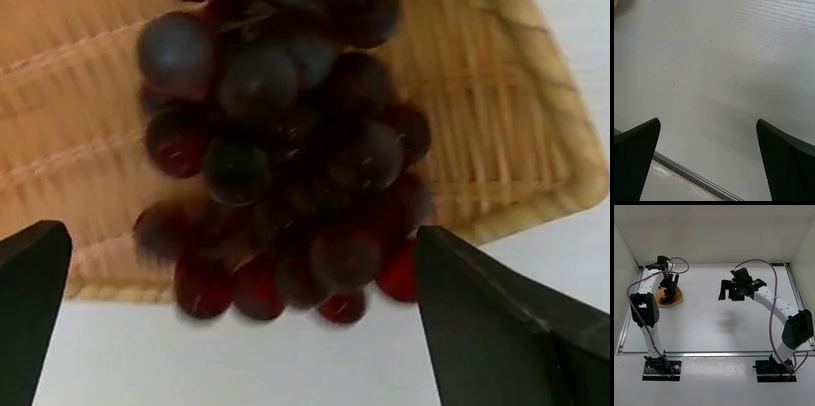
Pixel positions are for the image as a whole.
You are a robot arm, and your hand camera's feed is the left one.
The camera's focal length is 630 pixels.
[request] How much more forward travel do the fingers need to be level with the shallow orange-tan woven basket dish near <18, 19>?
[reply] Roughly 3.8 inches.
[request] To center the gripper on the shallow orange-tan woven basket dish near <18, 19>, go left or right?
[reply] Left.
